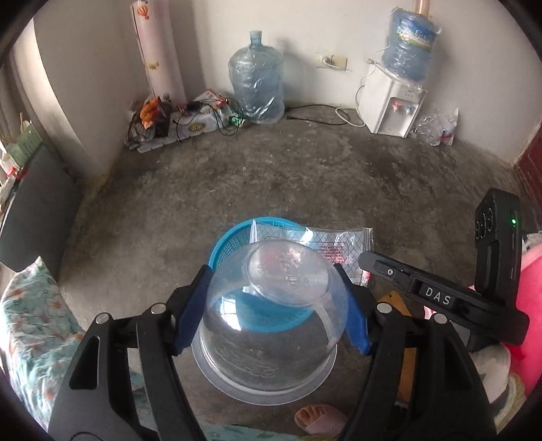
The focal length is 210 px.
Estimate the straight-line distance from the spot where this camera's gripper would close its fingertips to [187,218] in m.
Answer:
0.679

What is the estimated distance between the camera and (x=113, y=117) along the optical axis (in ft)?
2.736

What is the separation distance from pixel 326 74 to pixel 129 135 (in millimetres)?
1105

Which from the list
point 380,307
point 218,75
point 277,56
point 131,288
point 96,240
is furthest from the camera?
point 218,75

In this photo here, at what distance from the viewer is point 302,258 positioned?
0.340ft

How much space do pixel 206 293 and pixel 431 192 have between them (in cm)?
110.7

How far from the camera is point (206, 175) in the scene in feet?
2.750

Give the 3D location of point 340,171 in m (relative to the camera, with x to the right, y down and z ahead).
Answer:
(0.289, -0.190, 0.856)

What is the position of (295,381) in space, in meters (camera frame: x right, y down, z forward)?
(0.011, 0.083, 0.080)

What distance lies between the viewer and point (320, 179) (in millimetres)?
828

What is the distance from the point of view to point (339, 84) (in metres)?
1.017

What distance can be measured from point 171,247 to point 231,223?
235 mm

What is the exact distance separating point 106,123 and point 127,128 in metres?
0.184

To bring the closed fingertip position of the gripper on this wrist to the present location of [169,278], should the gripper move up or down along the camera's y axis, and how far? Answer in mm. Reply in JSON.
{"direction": "down", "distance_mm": 174}

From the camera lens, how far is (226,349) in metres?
0.082

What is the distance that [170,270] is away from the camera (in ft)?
2.057

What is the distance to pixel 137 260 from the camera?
640 millimetres

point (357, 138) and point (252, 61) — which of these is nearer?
point (252, 61)

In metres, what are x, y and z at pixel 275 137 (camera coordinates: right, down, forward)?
(0.013, -0.379, 0.964)

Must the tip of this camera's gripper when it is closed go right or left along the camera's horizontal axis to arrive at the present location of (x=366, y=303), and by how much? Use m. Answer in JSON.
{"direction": "right", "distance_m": 0.041}

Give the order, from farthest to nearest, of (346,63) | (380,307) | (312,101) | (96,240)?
(312,101), (346,63), (96,240), (380,307)

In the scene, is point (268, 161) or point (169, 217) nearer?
point (169, 217)

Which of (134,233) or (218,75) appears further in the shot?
(218,75)

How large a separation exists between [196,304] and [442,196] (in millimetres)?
1169

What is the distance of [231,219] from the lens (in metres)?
0.729

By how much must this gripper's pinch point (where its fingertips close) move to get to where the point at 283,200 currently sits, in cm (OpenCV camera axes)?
(3.8, -9.3, 64.3)

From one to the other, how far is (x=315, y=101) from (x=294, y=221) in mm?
859
